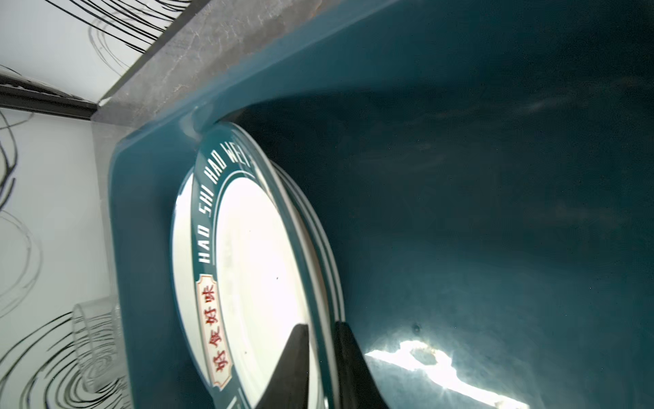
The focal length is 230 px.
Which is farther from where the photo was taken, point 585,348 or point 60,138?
point 60,138

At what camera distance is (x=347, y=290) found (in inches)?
5.94

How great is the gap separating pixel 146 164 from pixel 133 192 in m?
0.035

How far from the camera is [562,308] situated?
94 millimetres

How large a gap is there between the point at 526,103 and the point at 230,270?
0.204 metres

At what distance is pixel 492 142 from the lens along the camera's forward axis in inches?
4.02

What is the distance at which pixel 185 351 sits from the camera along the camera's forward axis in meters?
0.240

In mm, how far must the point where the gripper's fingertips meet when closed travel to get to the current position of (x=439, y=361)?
77

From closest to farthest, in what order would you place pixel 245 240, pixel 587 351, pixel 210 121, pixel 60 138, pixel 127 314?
pixel 587 351, pixel 210 121, pixel 245 240, pixel 127 314, pixel 60 138

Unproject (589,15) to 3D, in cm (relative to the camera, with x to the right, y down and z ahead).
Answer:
(7.7, -5.0, 6.5)

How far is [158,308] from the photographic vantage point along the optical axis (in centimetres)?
22.7

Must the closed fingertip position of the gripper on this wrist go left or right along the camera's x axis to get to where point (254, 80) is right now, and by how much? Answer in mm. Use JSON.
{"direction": "left", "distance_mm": 26}

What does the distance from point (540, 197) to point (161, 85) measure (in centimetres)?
37.3

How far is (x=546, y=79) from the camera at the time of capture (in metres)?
0.088

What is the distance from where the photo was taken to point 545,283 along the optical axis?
0.096 m

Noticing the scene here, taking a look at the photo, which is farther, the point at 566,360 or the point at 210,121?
the point at 210,121

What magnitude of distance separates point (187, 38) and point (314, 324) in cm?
30.1

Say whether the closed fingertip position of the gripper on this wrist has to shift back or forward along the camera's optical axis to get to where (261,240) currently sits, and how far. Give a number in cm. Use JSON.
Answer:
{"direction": "forward", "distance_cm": 5.9}

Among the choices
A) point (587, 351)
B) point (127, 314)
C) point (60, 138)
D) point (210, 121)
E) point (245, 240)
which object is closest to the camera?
point (587, 351)

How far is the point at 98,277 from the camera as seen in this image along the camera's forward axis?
0.514 metres

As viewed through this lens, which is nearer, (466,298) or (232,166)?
(466,298)

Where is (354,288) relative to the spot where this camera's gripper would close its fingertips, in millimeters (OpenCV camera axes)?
(24, 1, 54)

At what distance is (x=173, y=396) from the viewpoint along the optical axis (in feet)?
0.724

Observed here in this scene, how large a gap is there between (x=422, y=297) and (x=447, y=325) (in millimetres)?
16

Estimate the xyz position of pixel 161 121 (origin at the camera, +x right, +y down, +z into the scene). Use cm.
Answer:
(-9.7, -4.7, 14.0)

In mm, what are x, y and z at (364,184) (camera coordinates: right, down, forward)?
(27, -11, 139)

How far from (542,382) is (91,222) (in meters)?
0.730
